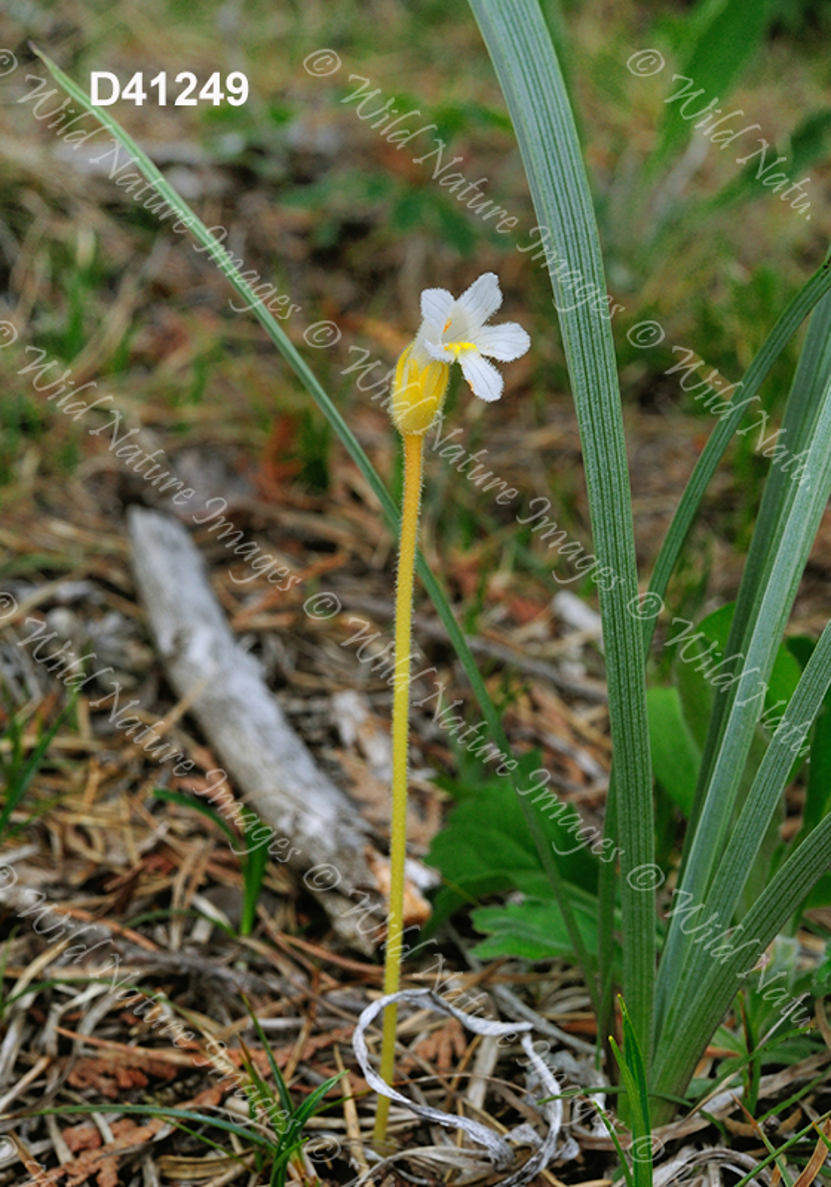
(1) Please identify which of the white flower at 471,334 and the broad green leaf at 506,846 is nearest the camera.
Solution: the white flower
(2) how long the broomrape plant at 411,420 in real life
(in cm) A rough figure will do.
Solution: about 10 cm
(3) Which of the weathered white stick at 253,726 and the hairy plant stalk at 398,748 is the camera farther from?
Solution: the weathered white stick
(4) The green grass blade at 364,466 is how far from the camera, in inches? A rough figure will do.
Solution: about 7 in
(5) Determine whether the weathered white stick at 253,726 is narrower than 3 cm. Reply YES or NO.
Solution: YES
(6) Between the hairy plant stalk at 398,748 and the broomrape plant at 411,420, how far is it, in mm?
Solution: about 39 mm
